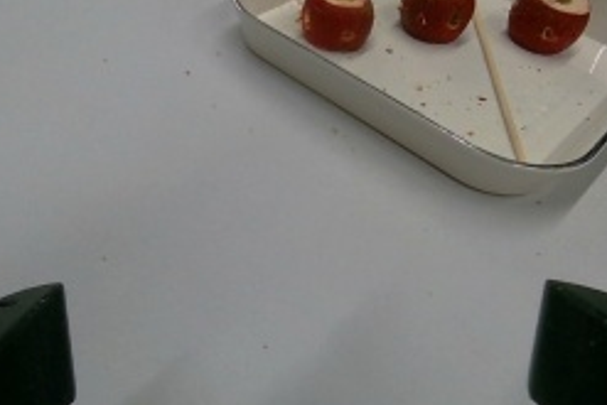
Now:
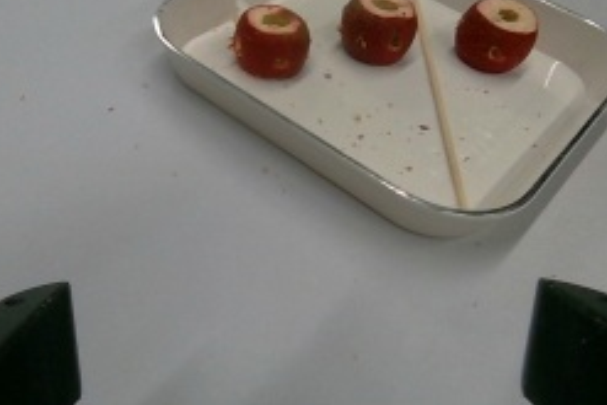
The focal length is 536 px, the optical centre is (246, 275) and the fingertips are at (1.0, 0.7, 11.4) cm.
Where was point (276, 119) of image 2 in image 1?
[348, 78]
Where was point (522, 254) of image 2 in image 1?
[579, 215]
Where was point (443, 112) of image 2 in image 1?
[499, 86]
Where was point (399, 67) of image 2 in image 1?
[456, 45]
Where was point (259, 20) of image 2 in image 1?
out of view
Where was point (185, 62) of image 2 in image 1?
[260, 29]
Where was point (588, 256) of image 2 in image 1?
out of view
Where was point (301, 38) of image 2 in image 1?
[367, 12]
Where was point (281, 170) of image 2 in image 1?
[349, 131]
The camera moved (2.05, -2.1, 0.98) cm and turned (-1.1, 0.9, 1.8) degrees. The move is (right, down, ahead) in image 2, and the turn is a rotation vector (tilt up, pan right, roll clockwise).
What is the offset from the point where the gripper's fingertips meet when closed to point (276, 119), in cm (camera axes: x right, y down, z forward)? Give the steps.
In image 1: (348, 78)
Lens distortion: small
Corrected for the turn = (348, 78) rotated by (1.1, -0.9, -1.8) degrees = (334, 64)
Shift in x = 334 - 276 = 58 px
Pixels from centre = 334 - 246 = 88 px
Depth = (focal length * move right - pixels from centre * move ahead) / shift = (536 * 2.05 - 88 * 0.98) / 58 = (1098.8 - 86.24) / 58 = 1012.56 / 58 = 17.5 cm
Right of the camera = (x - centre x) * depth / focal length = (276 - 246) * 17.5 / 536 = 1.0 cm
Down from the camera = (y - centre y) * depth / focal length = (119 - 275) * 17.5 / 536 = -5.1 cm
Offset = (right, down, depth) - fingertips = (1.0, -5.1, 17.5) - (1.0, 0.7, 11.4) = (0.0, -5.8, 6.1) cm
Between the fingers? no
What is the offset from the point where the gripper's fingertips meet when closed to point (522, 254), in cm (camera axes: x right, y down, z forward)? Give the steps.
In image 1: (579, 215)
Lens distortion: small
Corrected for the turn = (579, 215) rotated by (1.1, -0.9, -1.8) degrees = (566, 195)
Shift in y = 195 - 254 = -59 px
Pixels from centre = 195 - 275 = -80 px
Depth = (focal length * move down - pixels from centre * move ahead) / shift = (536 * (-2.1) - (-80) * 0.98) / (-59) = (-1125.6 - (-78.4)) / (-59) = -1047.2 / (-59) = 17.7 cm
Right of the camera = (x - centre x) * depth / focal length = (522 - 246) * 17.7 / 536 = 9.1 cm
Down from the camera = (y - centre y) * depth / focal length = (254 - 275) * 17.7 / 536 = -0.7 cm
Offset = (right, down, depth) - fingertips = (9.1, -0.7, 17.7) - (1.0, 0.7, 11.4) = (8.1, -1.4, 6.3) cm
Between the fingers? no
